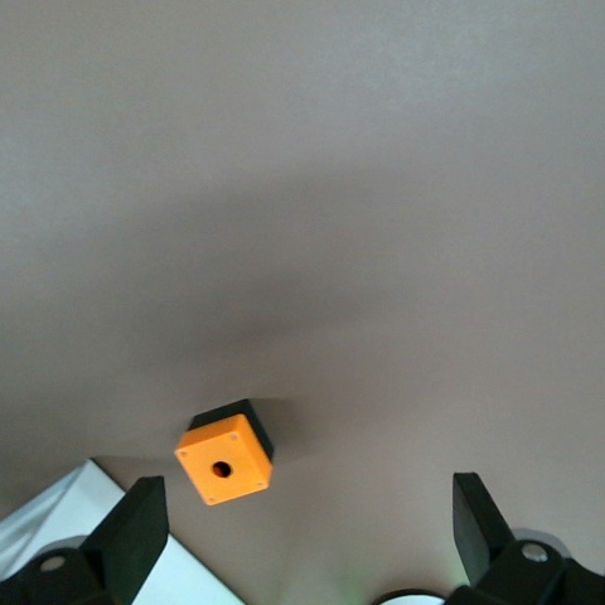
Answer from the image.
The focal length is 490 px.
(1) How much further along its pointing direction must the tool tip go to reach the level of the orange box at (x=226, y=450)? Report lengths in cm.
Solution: Along where the gripper points, the separation between its tips and the orange box at (x=226, y=450) is 32.3 cm.
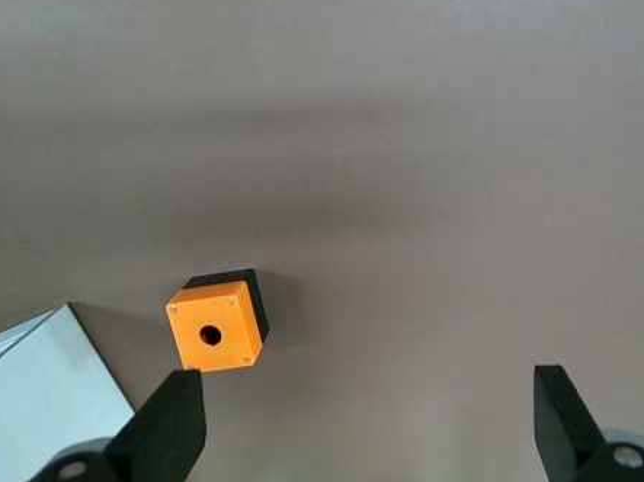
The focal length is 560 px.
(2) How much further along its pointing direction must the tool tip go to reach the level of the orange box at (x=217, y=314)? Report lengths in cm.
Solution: Along where the gripper points, the separation between its tips and the orange box at (x=217, y=314) is 36.4 cm.
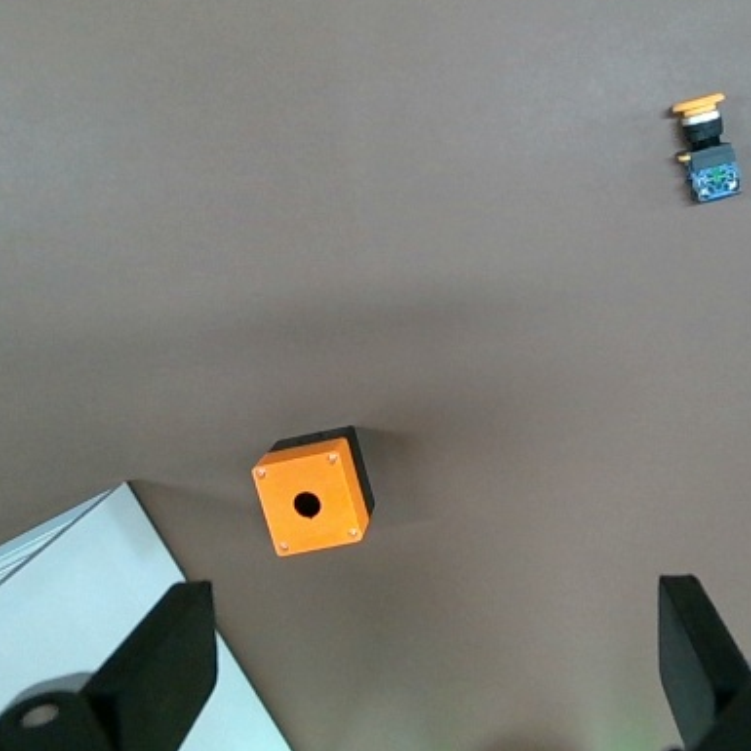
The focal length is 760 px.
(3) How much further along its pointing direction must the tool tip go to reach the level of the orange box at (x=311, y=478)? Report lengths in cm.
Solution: Along where the gripper points, the separation between its tips and the orange box at (x=311, y=478) is 41.6 cm.
